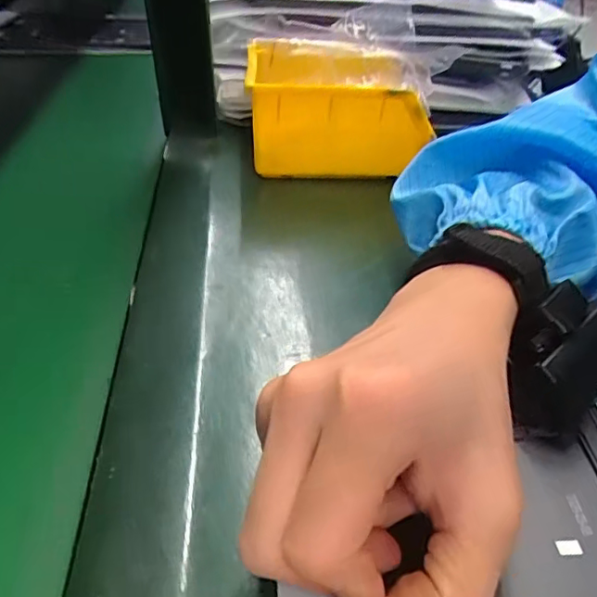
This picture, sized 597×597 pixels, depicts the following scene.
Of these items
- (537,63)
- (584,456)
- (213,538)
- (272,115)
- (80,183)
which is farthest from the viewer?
(80,183)

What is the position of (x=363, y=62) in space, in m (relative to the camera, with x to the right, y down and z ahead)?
(0.050, -0.181, 0.437)

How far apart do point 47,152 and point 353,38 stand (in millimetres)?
315

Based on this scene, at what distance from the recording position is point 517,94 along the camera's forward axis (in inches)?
19.89

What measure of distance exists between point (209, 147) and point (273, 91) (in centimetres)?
8.7

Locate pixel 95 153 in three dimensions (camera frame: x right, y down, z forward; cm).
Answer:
(-19.5, -14.0, 54.9)

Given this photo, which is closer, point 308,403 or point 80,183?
point 308,403

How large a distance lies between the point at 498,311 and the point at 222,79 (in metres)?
0.34

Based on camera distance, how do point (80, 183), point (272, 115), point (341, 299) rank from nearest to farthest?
point (341, 299) < point (272, 115) < point (80, 183)

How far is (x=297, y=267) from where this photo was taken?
350mm

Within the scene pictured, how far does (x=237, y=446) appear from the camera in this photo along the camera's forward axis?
0.796ft

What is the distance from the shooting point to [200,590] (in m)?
0.19

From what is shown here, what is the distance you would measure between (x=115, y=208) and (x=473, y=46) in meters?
0.37

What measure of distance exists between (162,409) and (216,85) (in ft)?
1.05

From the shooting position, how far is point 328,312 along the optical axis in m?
0.32

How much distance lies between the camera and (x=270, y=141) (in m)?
0.42

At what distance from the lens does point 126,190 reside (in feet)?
1.84

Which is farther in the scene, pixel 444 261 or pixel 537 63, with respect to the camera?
pixel 537 63

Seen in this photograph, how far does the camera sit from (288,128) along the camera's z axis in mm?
407

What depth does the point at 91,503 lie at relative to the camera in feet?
0.71

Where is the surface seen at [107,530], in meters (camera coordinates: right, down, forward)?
(-0.069, 0.084, 0.206)

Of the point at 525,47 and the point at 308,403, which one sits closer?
the point at 308,403

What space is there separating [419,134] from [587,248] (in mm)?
171
